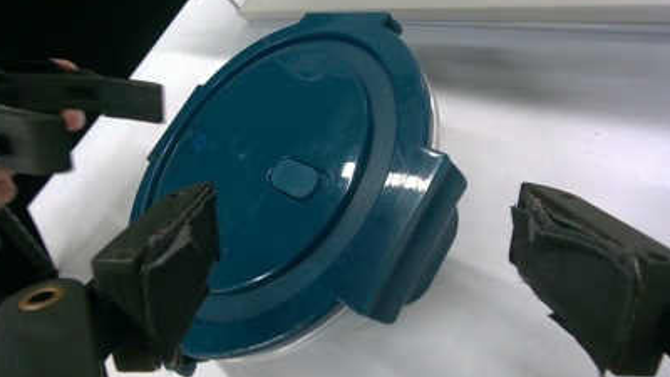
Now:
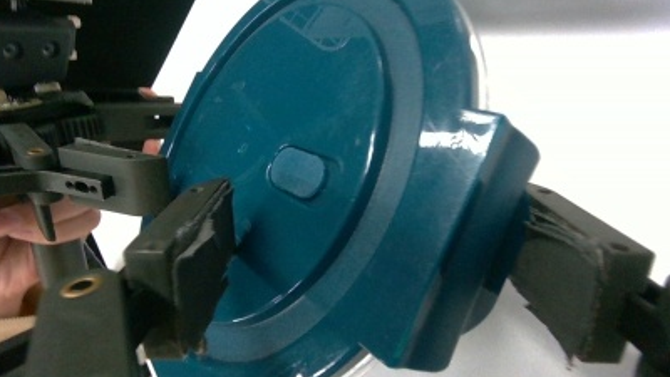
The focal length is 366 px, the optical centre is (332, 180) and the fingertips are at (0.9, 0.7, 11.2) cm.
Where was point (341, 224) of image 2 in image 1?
[326, 219]
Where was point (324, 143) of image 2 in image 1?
[318, 158]
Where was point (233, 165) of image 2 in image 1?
[234, 169]
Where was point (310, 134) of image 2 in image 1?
[307, 151]
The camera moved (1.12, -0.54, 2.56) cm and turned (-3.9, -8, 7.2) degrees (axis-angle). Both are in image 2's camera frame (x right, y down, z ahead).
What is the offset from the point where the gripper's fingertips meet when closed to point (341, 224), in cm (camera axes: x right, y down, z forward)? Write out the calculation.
In image 1: (326, 219)
Lens distortion: small
Corrected for the turn = (326, 219) rotated by (3.9, 8, -7.2) degrees = (381, 191)
Shift in x = 381 - 341 = 40 px
Pixels from centre = 381 - 332 = 49 px
Depth = (focal length * move right - pixels from centre * move ahead) / shift = (366 * 1.12 - 49 * 2.56) / 40 = (409.92 - 125.44) / 40 = 284.48 / 40 = 7.1 cm
Right of the camera = (x - centre x) * depth / focal length = (341 - 332) * 7.1 / 366 = 0.2 cm
Down from the camera = (y - centre y) * depth / focal length = (224 - 180) * 7.1 / 366 = 0.9 cm
From the fingertips = (right, down, depth) - fingertips = (0.2, 0.9, 7.1) - (0.9, 0.7, 11.2) = (-0.7, 0.2, -4.1) cm
If I closed now, would that point be between the fingertips? maybe
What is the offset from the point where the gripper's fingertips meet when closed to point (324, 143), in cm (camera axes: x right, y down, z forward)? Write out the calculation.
In image 1: (318, 158)
Lens distortion: small
Corrected for the turn = (318, 158) rotated by (3.9, 8, -7.2) degrees = (365, 131)
Shift in x = 365 - 324 = 41 px
Pixels from centre = 365 - 332 = 33 px
Depth = (focal length * move right - pixels from centre * move ahead) / shift = (366 * 1.12 - 33 * 2.56) / 41 = (409.92 - 84.48) / 41 = 325.44 / 41 = 7.9 cm
Right of the camera = (x - centre x) * depth / focal length = (324 - 332) * 7.9 / 366 = -0.2 cm
Down from the camera = (y - centre y) * depth / focal length = (143 - 180) * 7.9 / 366 = -0.8 cm
From the fingertips = (right, down, depth) - fingertips = (-0.2, -0.8, 7.9) - (0.9, 0.7, 11.2) = (-1.1, -1.5, -3.3) cm
If I closed now, would that point be between the fingertips? no
